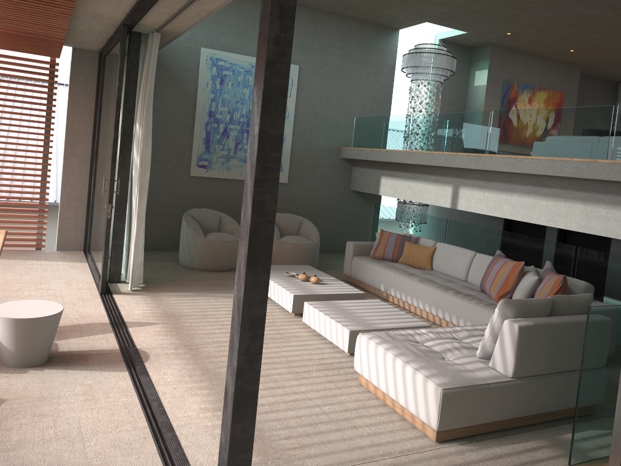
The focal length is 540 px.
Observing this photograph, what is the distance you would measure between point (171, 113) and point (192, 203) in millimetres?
1480

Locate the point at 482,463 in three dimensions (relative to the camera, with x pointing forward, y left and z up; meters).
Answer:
(3.34, -1.02, -1.36)

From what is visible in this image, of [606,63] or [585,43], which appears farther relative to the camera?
[606,63]

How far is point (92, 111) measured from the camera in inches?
310

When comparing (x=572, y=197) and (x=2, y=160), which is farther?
(x=2, y=160)

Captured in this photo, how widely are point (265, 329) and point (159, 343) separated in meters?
1.07

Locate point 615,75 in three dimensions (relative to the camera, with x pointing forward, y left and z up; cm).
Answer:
(1212, -696, 360)

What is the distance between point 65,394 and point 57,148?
997cm

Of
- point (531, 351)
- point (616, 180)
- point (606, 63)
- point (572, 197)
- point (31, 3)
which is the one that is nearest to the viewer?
point (531, 351)

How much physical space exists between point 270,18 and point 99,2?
340cm

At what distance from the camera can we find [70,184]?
7927 mm

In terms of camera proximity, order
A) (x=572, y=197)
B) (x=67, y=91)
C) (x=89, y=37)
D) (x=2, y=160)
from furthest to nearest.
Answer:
(x=67, y=91) > (x=2, y=160) > (x=89, y=37) > (x=572, y=197)

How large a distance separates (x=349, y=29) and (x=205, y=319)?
6319 millimetres

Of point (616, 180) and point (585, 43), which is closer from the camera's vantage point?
point (616, 180)

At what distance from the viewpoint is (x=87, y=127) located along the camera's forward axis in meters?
7.88

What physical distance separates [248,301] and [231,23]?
7.19m

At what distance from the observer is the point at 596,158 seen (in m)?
5.56

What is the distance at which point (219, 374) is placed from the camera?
13.8 ft

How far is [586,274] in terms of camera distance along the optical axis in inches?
249

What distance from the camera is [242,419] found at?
2559mm

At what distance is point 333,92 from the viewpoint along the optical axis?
958 centimetres

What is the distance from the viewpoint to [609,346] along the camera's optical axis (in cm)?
341

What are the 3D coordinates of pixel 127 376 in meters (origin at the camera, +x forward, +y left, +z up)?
(4.05, 1.33, -1.04)
